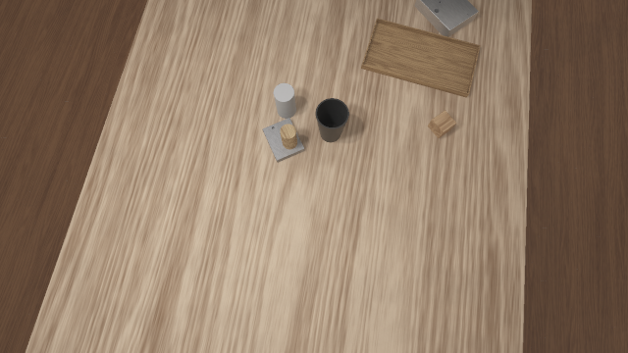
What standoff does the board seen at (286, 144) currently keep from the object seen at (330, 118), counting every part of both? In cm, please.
5

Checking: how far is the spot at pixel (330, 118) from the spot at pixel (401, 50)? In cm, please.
26

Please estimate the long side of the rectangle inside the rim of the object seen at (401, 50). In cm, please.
25

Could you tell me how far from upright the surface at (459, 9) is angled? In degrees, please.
90

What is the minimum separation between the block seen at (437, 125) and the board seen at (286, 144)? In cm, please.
29

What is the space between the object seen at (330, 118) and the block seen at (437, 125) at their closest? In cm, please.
19

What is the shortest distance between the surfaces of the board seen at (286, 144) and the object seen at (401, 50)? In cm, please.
22

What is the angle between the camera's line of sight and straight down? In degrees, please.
16

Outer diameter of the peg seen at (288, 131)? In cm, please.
3

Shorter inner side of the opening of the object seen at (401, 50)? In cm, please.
13

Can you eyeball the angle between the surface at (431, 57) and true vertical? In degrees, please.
90

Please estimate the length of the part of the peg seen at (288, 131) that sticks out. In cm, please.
6

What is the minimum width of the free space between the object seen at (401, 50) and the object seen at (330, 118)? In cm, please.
16

